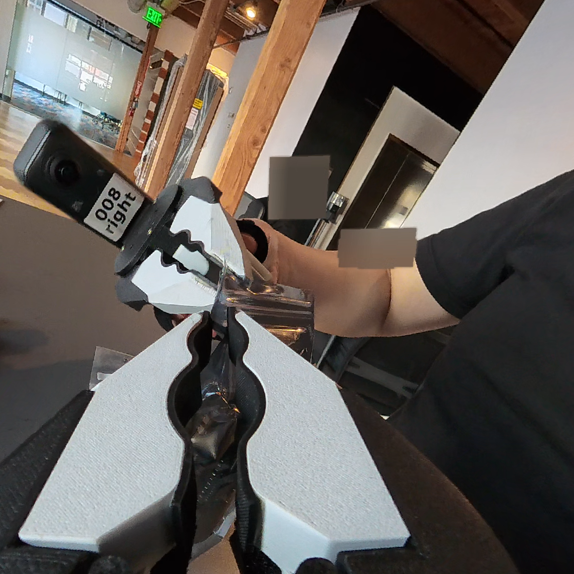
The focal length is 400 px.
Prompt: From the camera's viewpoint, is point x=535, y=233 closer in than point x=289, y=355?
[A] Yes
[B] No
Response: [B] No

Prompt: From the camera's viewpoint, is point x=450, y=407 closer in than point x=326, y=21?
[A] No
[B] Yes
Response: [B] Yes

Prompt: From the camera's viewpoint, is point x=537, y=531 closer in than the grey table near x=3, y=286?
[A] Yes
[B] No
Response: [A] Yes

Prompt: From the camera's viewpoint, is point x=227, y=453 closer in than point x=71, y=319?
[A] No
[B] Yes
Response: [B] Yes

